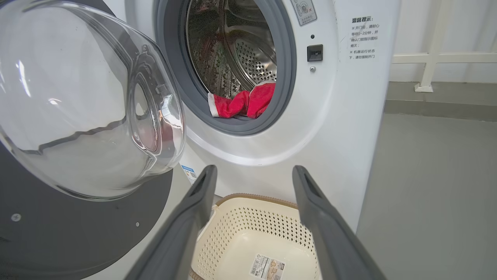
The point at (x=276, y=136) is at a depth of 41.8 cm.
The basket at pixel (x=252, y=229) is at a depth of 56.7 cm.
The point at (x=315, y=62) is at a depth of 29.2 cm.
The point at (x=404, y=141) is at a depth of 75.2 cm.
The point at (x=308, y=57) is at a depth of 28.9 cm.
